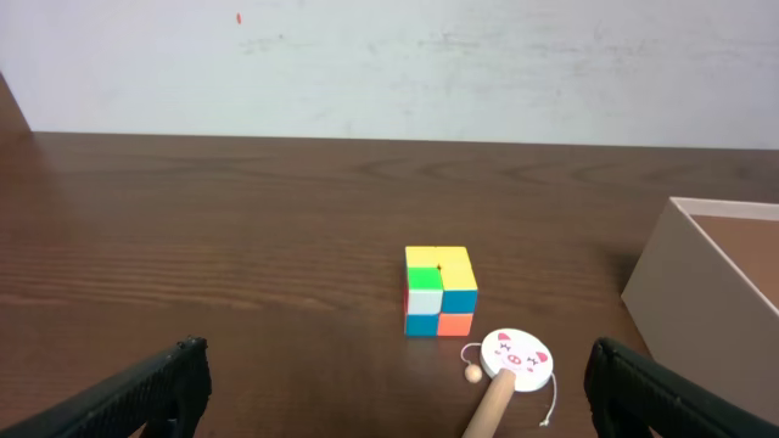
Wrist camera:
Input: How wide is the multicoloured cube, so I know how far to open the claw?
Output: 5.0 centimeters.
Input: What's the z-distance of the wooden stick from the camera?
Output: 24.5 centimeters.
